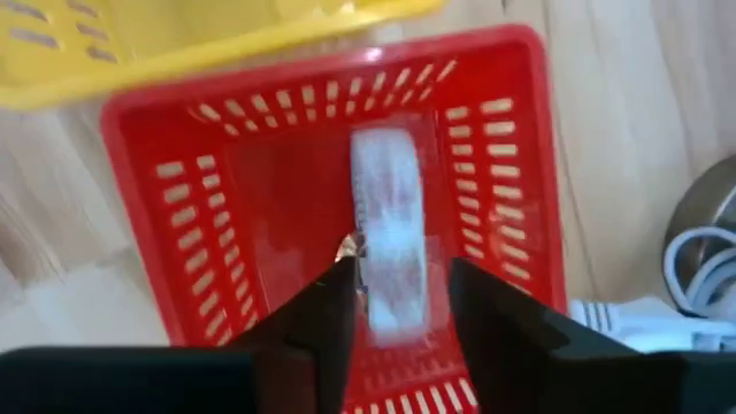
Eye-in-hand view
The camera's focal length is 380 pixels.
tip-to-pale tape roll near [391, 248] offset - 3 mm left, then 0 mm up, then 14 mm forward
